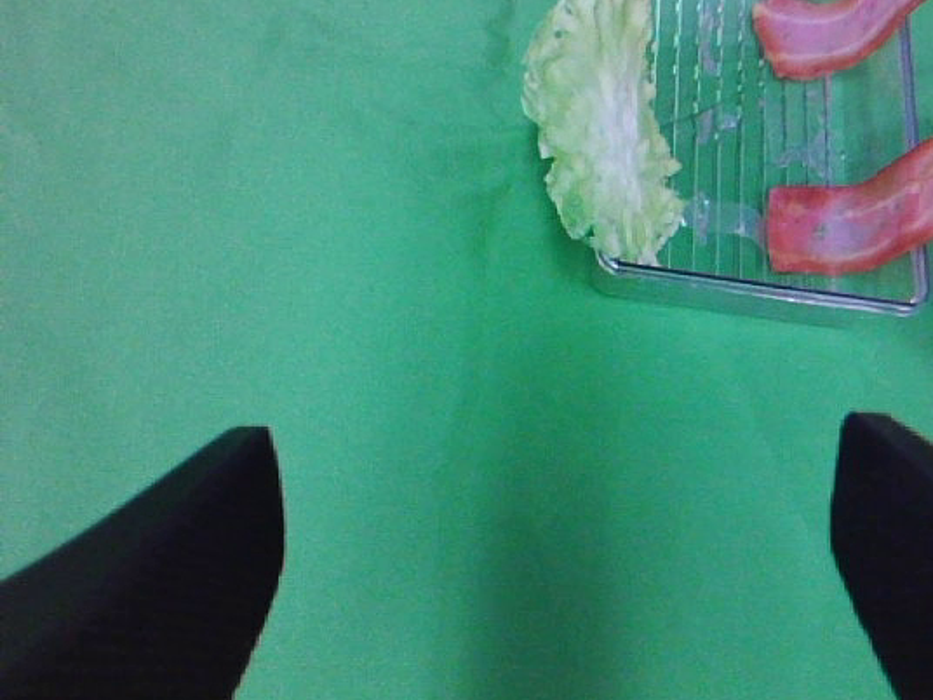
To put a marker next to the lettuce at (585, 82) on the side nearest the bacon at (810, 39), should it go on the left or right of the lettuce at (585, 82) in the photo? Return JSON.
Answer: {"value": "right"}
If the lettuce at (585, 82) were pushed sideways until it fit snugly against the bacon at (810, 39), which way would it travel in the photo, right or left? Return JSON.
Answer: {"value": "right"}
